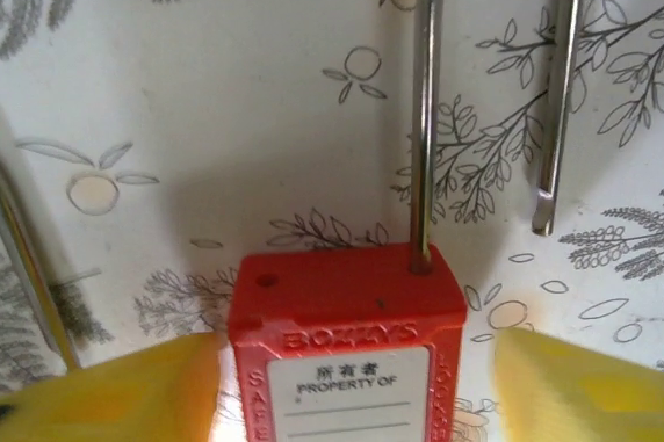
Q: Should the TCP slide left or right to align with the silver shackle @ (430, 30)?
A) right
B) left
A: A
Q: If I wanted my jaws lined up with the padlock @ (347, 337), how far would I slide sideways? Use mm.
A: Left by 2mm
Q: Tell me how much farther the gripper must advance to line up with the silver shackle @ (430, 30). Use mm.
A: 8mm
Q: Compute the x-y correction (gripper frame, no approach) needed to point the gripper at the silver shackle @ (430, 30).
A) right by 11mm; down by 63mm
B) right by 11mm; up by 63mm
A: B
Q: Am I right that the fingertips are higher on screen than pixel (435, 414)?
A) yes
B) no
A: A
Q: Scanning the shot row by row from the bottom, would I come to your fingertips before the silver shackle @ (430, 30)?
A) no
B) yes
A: B
